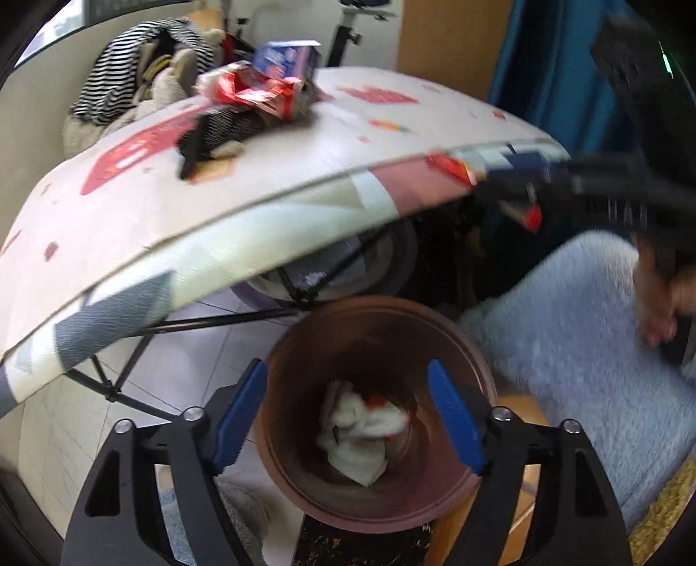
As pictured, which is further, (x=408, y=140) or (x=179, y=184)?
(x=408, y=140)

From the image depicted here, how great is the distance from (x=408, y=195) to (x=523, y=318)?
0.206 m

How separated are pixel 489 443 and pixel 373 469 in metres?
0.387

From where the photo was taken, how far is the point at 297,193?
0.564 ft

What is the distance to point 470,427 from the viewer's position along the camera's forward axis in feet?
0.235

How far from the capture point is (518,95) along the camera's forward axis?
0.480m

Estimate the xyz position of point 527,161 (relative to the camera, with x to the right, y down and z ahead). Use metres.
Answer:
(0.228, -0.161, 0.252)

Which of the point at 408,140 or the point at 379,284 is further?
the point at 379,284

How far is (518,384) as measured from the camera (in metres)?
0.260

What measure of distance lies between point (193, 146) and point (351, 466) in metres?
0.473

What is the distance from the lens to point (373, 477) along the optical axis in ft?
1.150

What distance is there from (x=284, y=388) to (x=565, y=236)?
53.7cm

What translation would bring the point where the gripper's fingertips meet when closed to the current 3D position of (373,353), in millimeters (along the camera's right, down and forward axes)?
(42, 64, 276)

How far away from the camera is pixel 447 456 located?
285mm

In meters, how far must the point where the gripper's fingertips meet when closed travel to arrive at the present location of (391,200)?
0.116

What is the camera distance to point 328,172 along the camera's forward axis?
0.186 m

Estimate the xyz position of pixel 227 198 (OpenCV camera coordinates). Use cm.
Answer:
(-8.2, -6.3, 16.6)

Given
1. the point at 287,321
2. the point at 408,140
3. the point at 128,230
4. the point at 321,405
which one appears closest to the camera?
the point at 128,230

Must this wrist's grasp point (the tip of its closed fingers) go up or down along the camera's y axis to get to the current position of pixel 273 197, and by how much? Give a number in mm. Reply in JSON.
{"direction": "up", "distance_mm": 97}

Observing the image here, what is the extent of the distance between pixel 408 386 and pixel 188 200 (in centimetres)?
42.9

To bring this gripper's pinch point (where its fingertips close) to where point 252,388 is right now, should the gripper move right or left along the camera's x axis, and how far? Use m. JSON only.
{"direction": "left", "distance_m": 0.035}

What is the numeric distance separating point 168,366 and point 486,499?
741mm

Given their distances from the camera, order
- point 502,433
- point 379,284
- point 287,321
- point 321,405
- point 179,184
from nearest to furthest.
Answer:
point 502,433 < point 179,184 < point 321,405 < point 379,284 < point 287,321

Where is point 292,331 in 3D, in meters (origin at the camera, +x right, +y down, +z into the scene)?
(-0.057, 0.045, 0.279)

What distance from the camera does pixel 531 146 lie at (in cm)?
28.1

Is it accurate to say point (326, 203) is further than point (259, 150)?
No

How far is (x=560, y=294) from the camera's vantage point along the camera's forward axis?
0.685 ft
